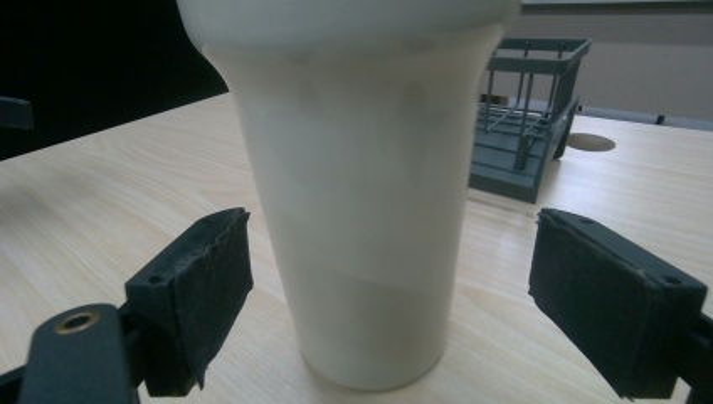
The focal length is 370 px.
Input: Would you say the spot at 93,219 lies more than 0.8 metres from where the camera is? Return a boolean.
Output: False
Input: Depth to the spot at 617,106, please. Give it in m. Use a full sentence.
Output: From the lens, the spot at 617,106 is about 1.388 metres away.
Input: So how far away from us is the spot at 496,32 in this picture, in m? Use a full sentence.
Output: Seen from the camera, the spot at 496,32 lies at a depth of 0.098 metres.
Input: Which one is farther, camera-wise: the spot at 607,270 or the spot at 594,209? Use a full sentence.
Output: Of the spot at 607,270 and the spot at 594,209, the one farther from the camera is the spot at 594,209.
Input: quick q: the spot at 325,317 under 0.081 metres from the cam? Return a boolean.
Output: False
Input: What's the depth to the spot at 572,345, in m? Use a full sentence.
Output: In this image, the depth of the spot at 572,345 is roughly 0.182 metres.
